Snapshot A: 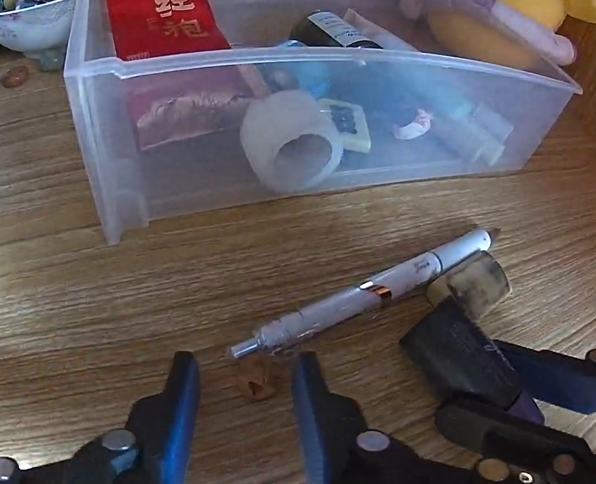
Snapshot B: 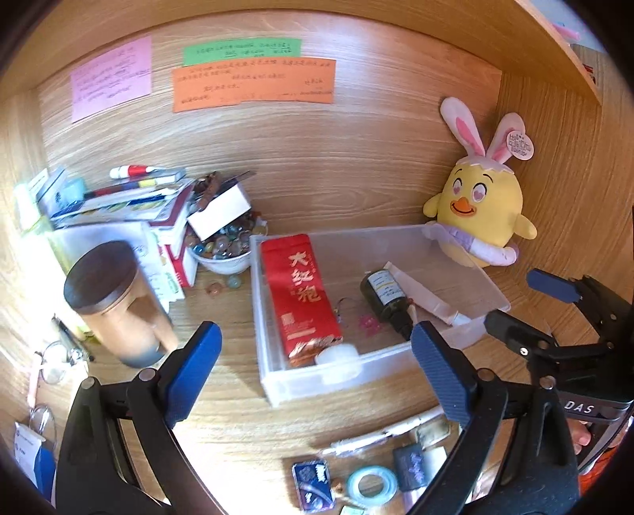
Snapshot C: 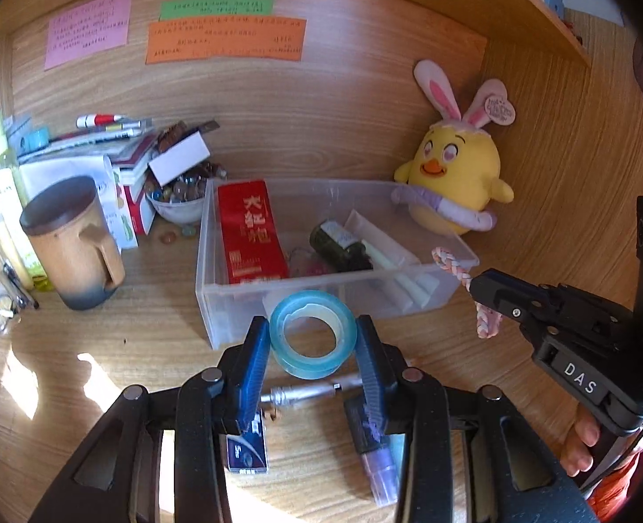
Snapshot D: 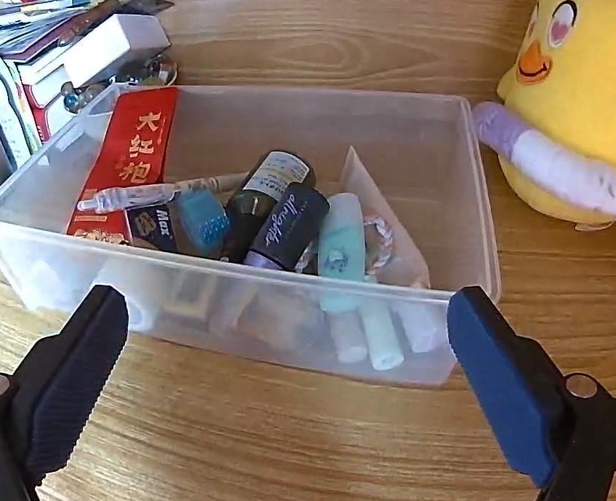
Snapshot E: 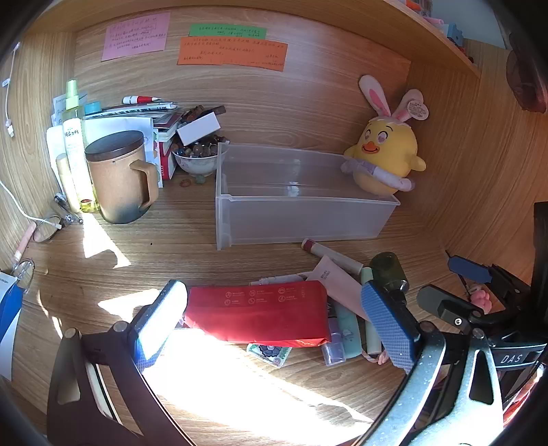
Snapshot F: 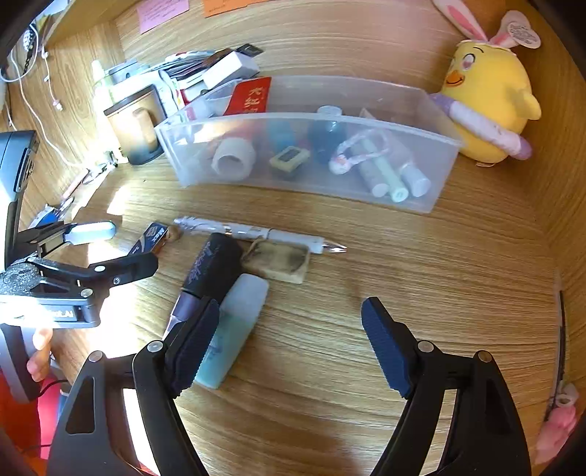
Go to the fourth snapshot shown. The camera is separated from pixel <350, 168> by 292 mm.
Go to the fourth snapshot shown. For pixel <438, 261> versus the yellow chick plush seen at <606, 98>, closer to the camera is the yellow chick plush seen at <606, 98>.
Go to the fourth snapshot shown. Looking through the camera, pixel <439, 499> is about 169 mm away.
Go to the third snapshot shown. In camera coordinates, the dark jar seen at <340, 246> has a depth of 277 mm.
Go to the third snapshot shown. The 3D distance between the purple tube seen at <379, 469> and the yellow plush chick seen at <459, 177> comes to 343 mm.
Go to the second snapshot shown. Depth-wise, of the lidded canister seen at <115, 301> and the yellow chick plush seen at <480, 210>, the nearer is the lidded canister.
